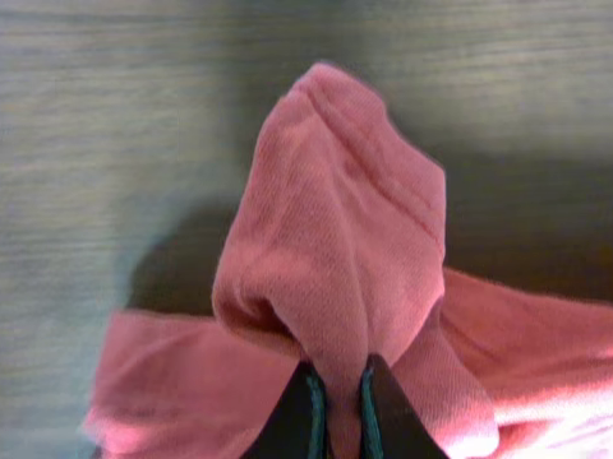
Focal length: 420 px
the depth at the spot at (137, 393) in meters? Around 0.182 meters
How far does the camera sit from the spot at (231, 195) in meters? Around 0.198 meters
Camera distance of the spot at (21, 218) in meters? Around 0.196 meters
